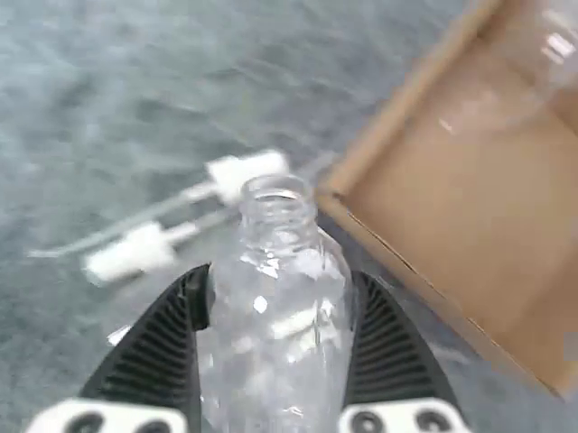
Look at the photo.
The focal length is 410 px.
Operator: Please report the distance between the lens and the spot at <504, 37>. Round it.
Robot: About 28 cm
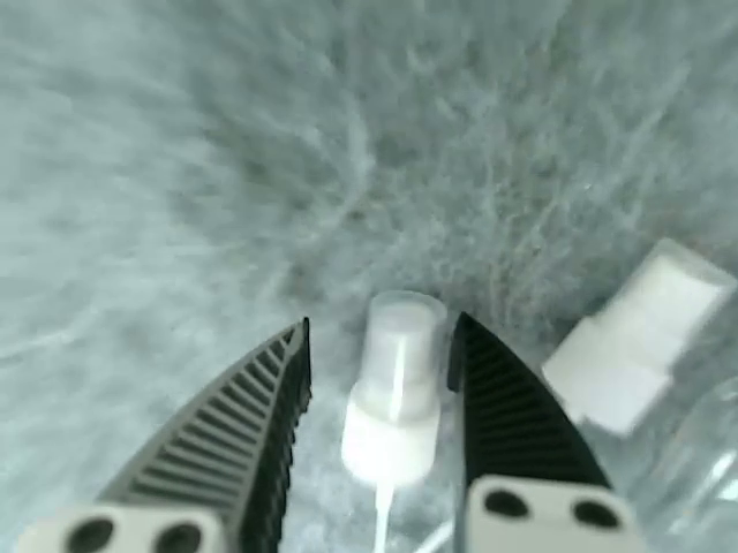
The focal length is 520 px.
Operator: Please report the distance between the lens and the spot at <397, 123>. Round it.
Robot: About 12 cm
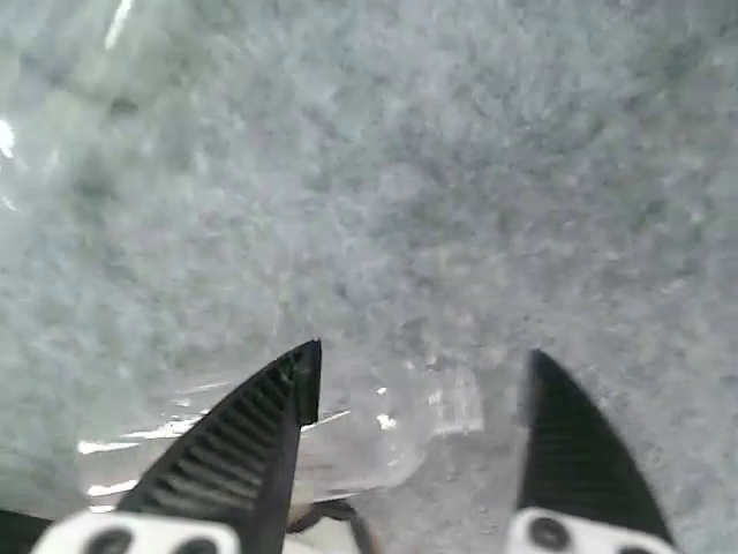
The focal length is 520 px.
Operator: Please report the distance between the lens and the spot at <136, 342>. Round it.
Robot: About 17 cm
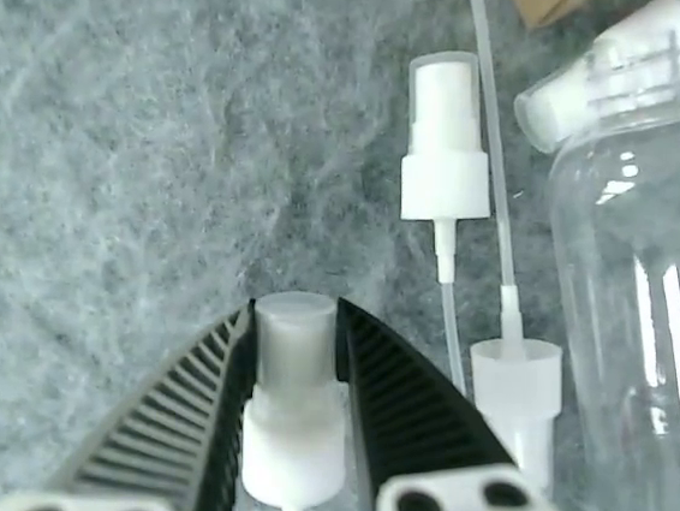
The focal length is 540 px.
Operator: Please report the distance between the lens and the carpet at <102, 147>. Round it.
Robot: About 15 cm
